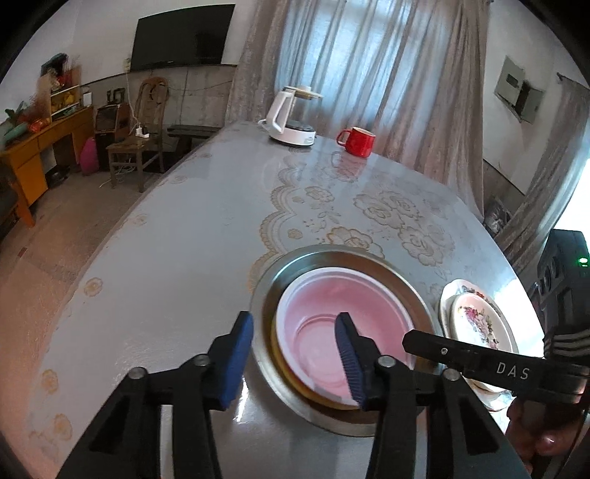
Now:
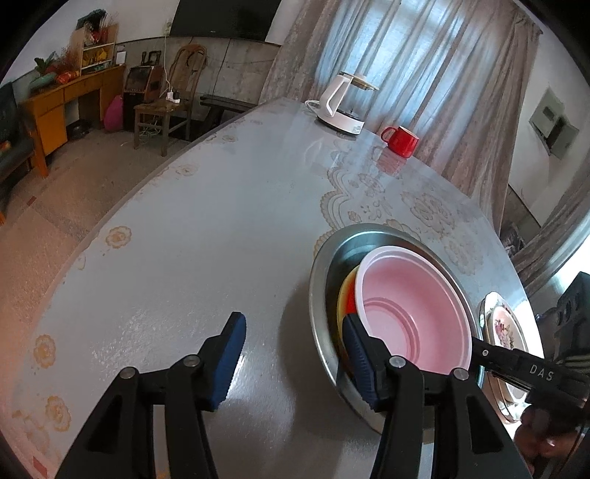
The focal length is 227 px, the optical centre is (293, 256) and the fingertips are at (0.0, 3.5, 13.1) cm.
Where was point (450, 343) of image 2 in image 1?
[396, 349]
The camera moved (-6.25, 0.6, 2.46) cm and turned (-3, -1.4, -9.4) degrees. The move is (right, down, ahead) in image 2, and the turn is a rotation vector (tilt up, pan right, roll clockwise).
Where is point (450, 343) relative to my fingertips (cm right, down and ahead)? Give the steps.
Match in image 1: (396, 349)
Lens distortion: too large to triangulate
Depth ≈ 14.6 cm
Right of the camera ≈ 13.1 cm
Down from the camera ≈ 7.2 cm
From the fingertips = (right, down, depth) − fingertips = (13.1, 7.2, 14.6) − (0.0, 3.5, 13.1) = (13.1, 3.7, 1.5) cm
Between the fingers? no
